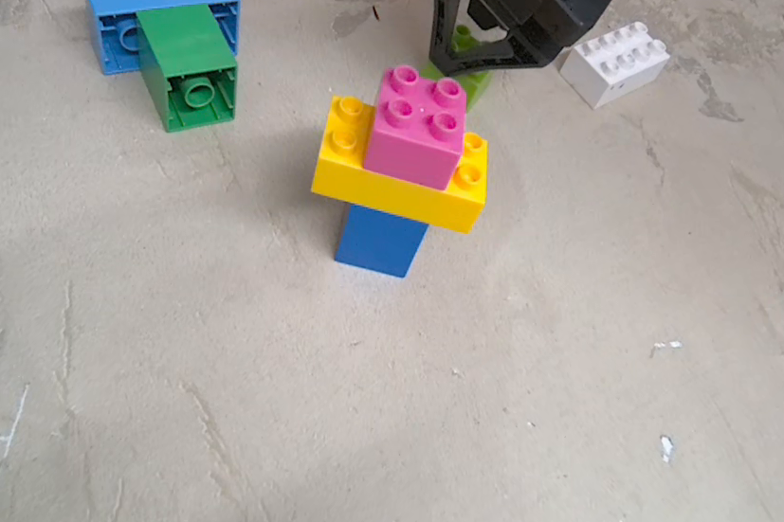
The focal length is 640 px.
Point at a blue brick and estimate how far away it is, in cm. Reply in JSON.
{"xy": [383, 239], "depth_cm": 25.4}
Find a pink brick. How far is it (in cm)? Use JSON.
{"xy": [421, 120], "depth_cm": 21.6}
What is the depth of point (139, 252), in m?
0.247
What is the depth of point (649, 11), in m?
0.448
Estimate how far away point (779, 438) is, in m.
0.287
